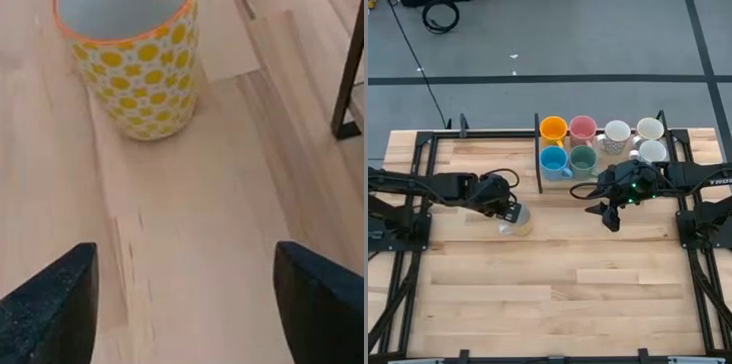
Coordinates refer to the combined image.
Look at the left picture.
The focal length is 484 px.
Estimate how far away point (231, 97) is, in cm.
36.1
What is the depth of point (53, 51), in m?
0.418
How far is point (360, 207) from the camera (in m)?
0.304
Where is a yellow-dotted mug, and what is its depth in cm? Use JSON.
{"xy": [131, 39], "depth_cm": 26.5}
